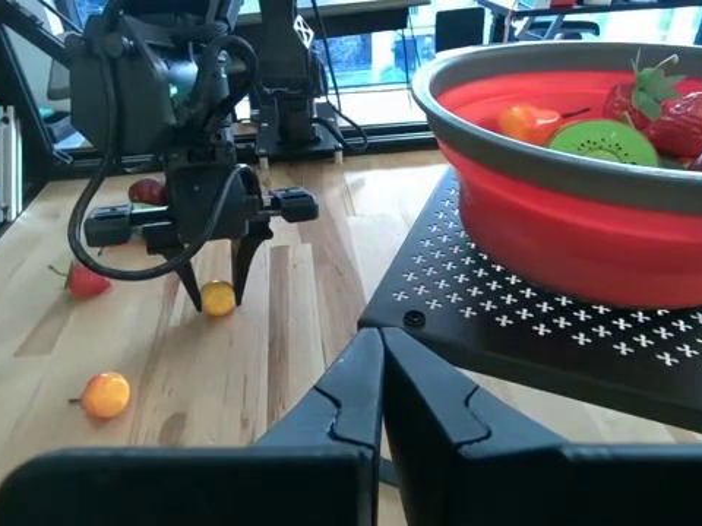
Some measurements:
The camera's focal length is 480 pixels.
greater camera distance (point column 701, row 284, point column 321, row 281) = point column 321, row 281
point column 521, row 149 depth from viewpoint (inches) = 6.3
depth of point column 360, row 297 (inches) = 17.2
point column 29, row 119 camera distance (inches) = 23.9
camera depth of point column 122, row 338 (inches) = 15.7
